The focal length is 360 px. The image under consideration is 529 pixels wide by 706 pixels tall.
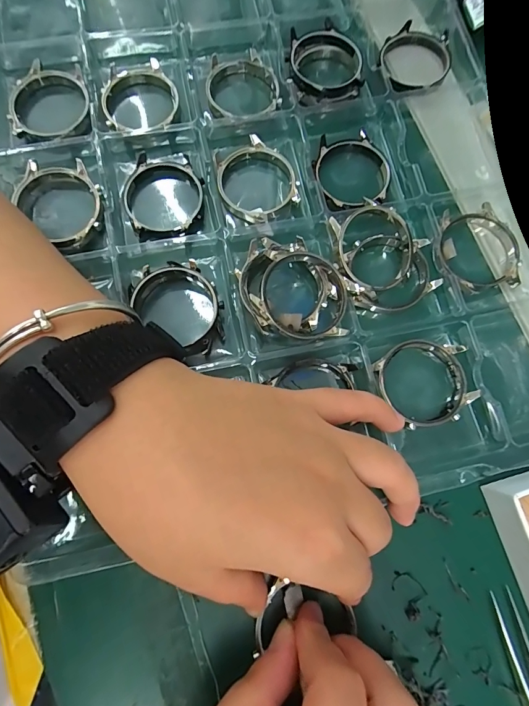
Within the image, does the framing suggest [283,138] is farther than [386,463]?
Yes

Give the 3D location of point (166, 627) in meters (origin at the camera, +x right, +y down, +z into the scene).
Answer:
(-0.055, 0.155, 0.203)

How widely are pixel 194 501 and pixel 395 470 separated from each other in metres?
0.083

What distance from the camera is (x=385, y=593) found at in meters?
0.177

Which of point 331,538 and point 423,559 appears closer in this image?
point 331,538

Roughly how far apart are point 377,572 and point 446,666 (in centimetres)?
5.0

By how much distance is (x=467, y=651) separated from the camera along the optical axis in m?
0.173

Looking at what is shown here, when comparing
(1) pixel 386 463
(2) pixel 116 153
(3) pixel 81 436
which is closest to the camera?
(3) pixel 81 436

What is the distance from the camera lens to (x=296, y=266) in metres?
0.219

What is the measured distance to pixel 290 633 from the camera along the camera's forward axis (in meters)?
0.156

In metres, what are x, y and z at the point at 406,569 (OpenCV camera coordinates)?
(0.071, 0.108, 0.180)

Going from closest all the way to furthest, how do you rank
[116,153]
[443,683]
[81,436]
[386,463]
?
[81,436] → [386,463] → [443,683] → [116,153]

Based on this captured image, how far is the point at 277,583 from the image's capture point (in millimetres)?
170

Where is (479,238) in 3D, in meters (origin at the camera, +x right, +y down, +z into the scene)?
(0.130, -0.069, 0.218)

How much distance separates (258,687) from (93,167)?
0.910 ft

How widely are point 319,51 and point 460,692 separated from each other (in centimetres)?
36.8

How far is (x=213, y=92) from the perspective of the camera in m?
0.241

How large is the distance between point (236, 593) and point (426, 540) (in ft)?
0.333

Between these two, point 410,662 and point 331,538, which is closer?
point 331,538

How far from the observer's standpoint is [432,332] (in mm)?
208

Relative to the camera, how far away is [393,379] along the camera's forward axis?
20.2cm

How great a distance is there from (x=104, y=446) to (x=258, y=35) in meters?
0.275

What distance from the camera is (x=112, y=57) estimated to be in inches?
9.28
